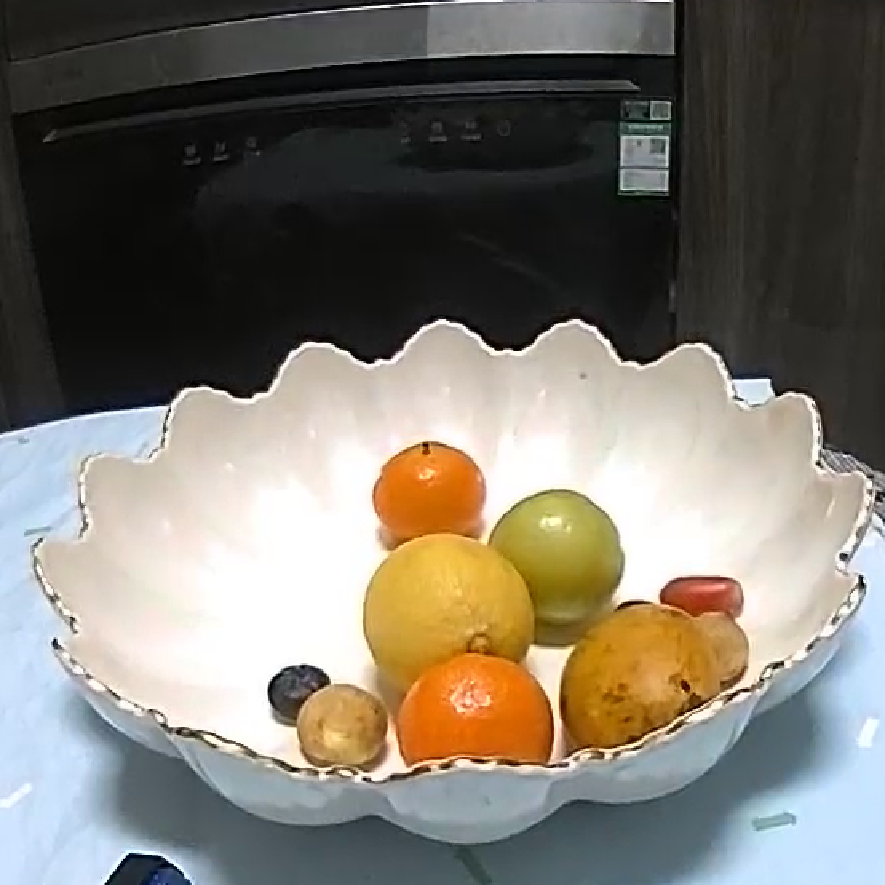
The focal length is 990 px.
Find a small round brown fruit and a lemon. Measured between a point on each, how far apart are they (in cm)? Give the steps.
Small round brown fruit: at (337, 719), depth ≈ 29.1 cm
Lemon: at (444, 596), depth ≈ 29.3 cm
Difference across the image ≈ 4.9 cm
Depth difference = 29.3 - 29.1 = 0.2 cm
Distance = √(difference across the image² + depth difference²) = √(4.9² + 0.2²) = 4.9 cm
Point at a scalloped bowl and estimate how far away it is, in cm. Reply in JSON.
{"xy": [222, 553], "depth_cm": 38.5}
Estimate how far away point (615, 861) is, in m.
0.277
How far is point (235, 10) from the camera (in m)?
0.687
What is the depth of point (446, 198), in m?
0.794
